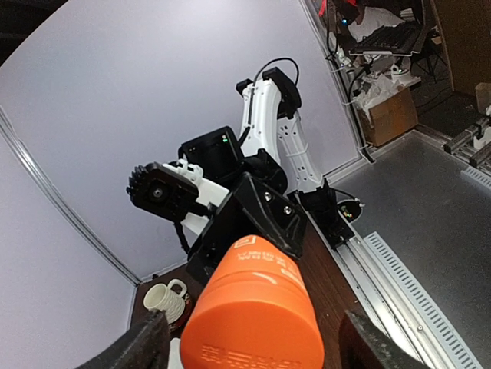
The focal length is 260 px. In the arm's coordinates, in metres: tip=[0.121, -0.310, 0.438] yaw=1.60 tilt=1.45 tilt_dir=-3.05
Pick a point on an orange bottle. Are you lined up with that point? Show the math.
Orange bottle: at (253, 318)
Going straight down, the gripper lands at: (255, 326)
Error right in the picture ≈ 0.009 m
Error up in the picture ≈ -0.007 m, after correcting for the viewing angle (in raw pixels, the point is above the landing spot)
Picture right, in the arm's axes = (cos(yaw), sin(yaw)) = (cos(1.60), sin(1.60)) = (-0.029, 1.000)
Picture up, in the arm's axes = (-sin(yaw), cos(yaw)) = (-1.000, -0.029)
Move = error right · picture right + error up · picture up = 0.009 · (-0.029, 1.000) + (-0.007) · (-1.000, -0.029) = (0.007, 0.009) m
Target = tip + move = (0.121, -0.310) + (0.007, 0.009) = (0.128, -0.301) m
Length of the move = √(0.007² + 0.009²) = 0.011 m
Lined up (within 0.02 m)? 0.011 < 0.02, so yes
